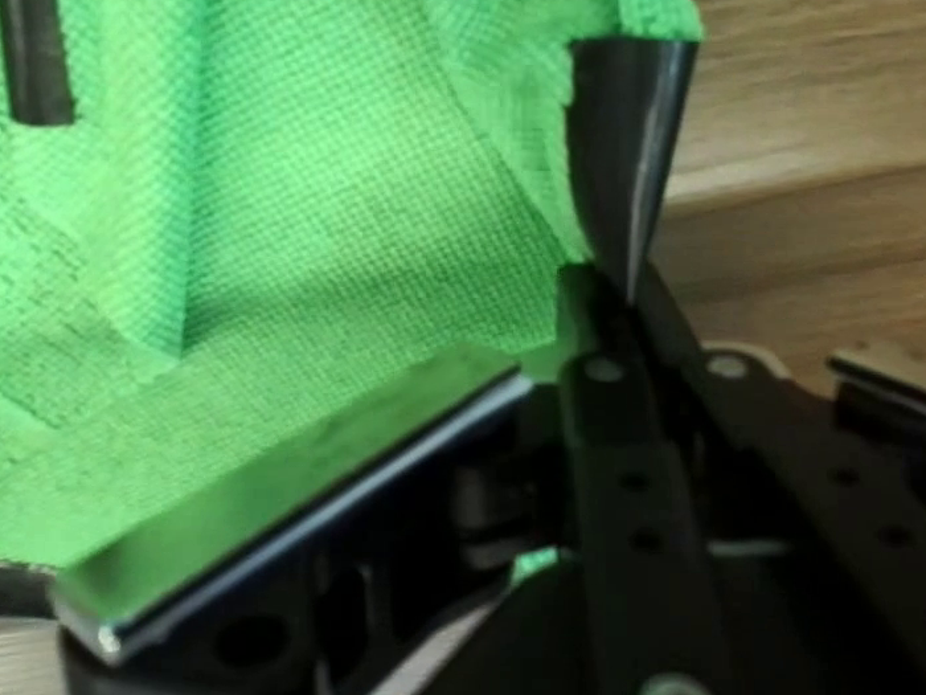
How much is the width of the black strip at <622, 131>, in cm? I'd estimate 1.4 cm.
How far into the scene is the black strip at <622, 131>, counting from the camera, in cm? I'd say 13.7 cm.
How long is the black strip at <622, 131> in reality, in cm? It comes to about 3.4 cm.
